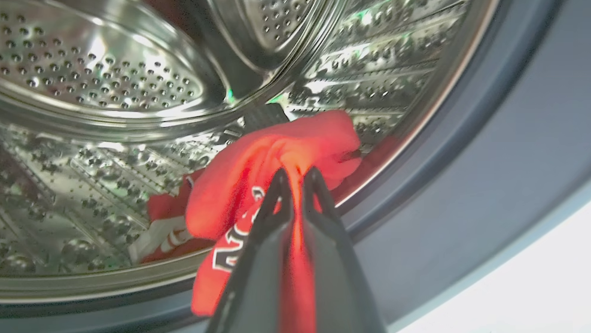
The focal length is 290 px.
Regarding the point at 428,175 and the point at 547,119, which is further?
the point at 428,175

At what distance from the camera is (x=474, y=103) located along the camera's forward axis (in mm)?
167

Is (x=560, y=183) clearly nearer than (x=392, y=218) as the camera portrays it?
Yes

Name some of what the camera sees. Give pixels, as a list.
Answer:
- red clothes [227, 189]

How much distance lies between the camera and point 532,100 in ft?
0.457

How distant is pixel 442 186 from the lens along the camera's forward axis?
17.9 cm

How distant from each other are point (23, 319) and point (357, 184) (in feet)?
0.685

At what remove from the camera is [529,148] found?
0.141 m

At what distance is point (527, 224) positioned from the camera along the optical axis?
141 millimetres

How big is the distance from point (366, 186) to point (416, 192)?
0.138 feet

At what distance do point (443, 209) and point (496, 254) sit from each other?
0.118 feet

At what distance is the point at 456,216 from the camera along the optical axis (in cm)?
16.9

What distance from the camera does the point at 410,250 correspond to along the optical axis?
0.595 ft

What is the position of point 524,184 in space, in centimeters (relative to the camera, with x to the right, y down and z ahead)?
(11.4, 0.9, 14.2)

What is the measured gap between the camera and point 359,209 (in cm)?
21.9

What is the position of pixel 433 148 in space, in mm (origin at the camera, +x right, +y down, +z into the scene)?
(91, -12, 192)

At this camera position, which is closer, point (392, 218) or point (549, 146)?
point (549, 146)

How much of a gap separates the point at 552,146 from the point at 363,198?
118 millimetres
